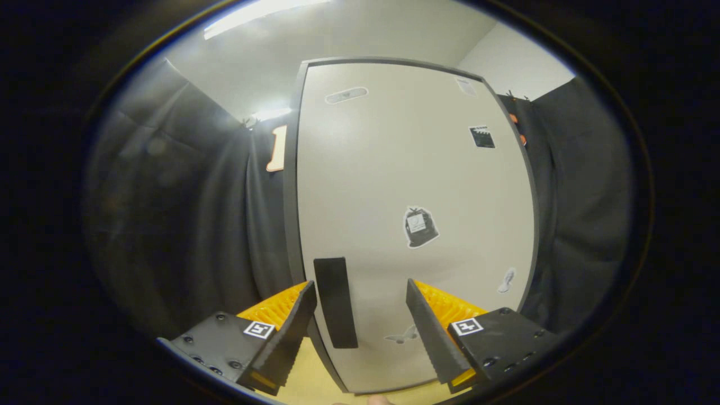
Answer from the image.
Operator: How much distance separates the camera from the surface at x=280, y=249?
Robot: 76.2 centimetres or so.
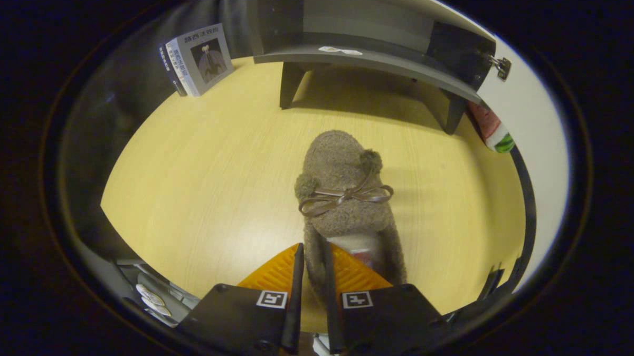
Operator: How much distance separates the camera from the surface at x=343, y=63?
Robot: 15.8 centimetres or so.
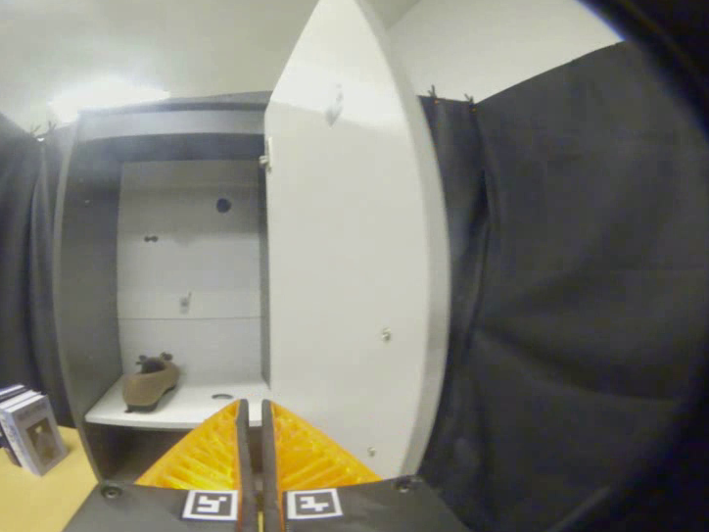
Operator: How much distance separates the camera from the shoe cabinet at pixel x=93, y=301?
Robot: 45.0 centimetres or so.
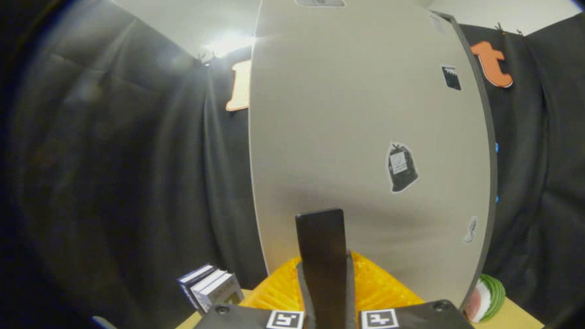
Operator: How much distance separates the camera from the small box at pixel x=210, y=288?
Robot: 45.4 centimetres or so.
